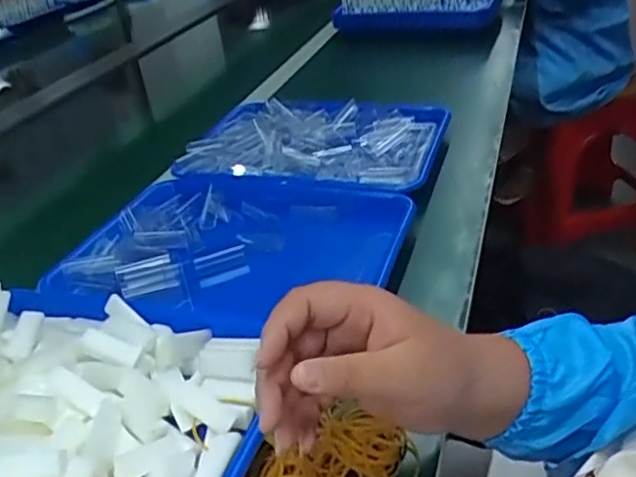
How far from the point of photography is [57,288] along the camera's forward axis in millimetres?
591

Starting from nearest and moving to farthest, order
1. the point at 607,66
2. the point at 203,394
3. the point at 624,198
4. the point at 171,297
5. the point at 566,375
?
the point at 566,375, the point at 203,394, the point at 171,297, the point at 607,66, the point at 624,198

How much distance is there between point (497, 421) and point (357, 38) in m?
0.866

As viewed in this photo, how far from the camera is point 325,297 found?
0.339 m

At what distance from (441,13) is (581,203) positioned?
0.946 metres

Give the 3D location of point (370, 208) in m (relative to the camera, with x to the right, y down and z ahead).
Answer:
(0.057, -0.033, 0.671)

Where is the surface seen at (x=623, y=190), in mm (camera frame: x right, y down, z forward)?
(912, -144, 1822)

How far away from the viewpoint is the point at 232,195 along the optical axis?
72.8 cm

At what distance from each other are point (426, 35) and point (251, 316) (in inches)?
26.21

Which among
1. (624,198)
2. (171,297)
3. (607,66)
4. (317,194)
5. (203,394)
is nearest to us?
(203,394)

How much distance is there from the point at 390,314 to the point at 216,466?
0.542 feet

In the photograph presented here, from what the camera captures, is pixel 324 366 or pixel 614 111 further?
pixel 614 111

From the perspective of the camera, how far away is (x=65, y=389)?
1.419 ft

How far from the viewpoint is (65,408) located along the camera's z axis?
0.424m

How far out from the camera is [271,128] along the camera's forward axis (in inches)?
32.34

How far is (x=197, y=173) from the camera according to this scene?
29.92 inches

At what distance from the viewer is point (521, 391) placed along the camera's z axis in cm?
36.7

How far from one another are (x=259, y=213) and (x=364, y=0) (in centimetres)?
62.2

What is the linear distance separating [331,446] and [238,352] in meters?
0.107

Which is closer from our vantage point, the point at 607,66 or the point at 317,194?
the point at 317,194

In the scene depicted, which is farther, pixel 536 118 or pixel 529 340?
pixel 536 118

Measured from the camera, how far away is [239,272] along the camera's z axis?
2.092 feet

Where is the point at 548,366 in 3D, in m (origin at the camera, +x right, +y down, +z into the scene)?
(0.142, 0.079, 0.376)
